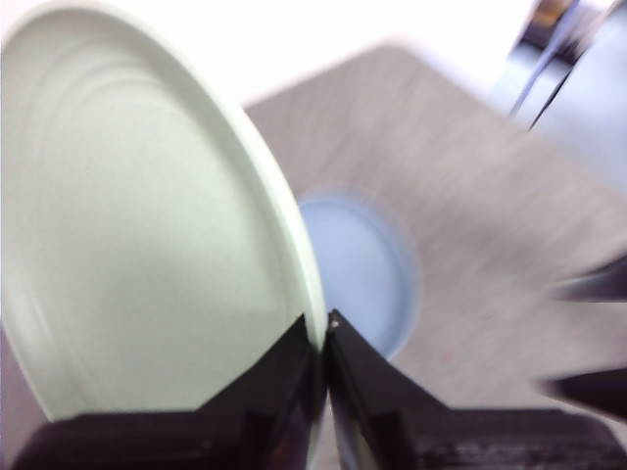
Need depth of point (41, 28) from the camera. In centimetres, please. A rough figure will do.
approximately 15 centimetres
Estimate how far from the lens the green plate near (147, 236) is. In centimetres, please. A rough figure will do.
approximately 17 centimetres
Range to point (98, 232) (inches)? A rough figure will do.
approximately 7 inches
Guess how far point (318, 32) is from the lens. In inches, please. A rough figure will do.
approximately 30 inches
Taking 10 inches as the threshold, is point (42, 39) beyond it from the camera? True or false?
false
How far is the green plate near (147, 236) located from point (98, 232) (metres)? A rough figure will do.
approximately 0.03 metres
